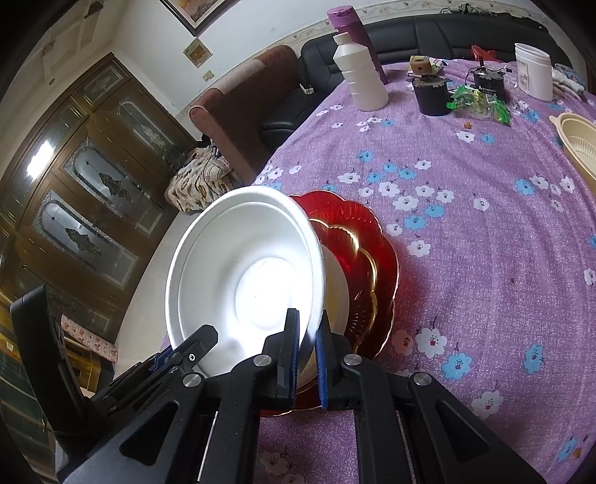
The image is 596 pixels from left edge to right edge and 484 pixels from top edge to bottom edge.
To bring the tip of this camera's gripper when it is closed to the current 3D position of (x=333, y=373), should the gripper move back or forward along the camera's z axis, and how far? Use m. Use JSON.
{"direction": "back", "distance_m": 0.056}

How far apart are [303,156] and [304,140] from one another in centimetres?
4.9

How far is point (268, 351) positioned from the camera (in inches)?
3.51

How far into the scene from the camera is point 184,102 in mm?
2237

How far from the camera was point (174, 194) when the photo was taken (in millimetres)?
2180

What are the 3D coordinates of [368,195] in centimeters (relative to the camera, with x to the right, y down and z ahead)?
(7.5, -7.1, 25.5)

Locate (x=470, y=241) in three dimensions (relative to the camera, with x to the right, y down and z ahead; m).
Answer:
(0.153, -0.013, 0.170)

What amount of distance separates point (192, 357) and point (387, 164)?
29.9 cm

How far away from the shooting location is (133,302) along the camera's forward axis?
229.6 centimetres

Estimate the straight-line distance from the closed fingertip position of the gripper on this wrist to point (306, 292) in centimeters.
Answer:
3.6

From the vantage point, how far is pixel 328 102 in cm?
43.8

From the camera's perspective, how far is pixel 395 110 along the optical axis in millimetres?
327

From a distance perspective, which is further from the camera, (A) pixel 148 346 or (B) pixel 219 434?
(A) pixel 148 346

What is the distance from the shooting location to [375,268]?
0.17m

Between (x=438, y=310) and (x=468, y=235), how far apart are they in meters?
0.08

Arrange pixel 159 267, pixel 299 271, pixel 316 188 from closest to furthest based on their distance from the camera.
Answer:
pixel 299 271, pixel 316 188, pixel 159 267

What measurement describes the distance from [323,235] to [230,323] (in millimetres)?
119

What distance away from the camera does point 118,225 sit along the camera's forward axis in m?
2.16

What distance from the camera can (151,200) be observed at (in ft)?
8.27

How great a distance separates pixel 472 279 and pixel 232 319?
214 mm

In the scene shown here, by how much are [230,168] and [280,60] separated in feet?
3.03

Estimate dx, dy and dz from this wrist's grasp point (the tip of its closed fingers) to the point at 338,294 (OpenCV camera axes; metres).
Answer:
(0.022, -0.011, 0.022)

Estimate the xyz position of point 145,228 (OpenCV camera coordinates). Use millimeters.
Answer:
(-2107, -367, 2495)

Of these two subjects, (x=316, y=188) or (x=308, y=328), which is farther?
(x=316, y=188)

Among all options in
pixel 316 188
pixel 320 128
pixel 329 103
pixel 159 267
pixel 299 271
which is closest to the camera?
pixel 299 271

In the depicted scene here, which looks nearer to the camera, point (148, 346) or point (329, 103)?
point (329, 103)

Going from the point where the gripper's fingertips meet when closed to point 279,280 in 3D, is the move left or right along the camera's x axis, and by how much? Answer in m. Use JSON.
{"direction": "left", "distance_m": 0.021}
